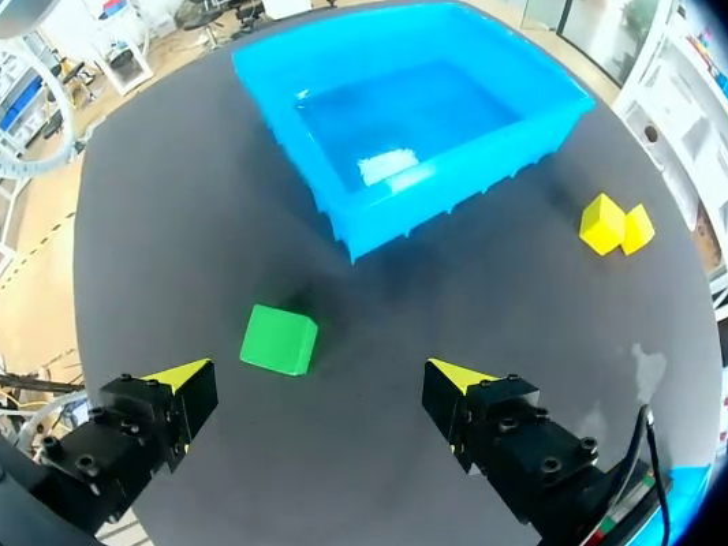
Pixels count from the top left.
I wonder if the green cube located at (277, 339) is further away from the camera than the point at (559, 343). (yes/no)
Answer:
No
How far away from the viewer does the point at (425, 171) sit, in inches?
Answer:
4.3
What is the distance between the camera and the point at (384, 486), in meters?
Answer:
0.130
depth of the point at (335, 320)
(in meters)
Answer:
0.161
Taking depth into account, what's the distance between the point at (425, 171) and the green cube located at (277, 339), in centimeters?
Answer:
9.9
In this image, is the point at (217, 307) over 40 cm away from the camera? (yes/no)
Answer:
No
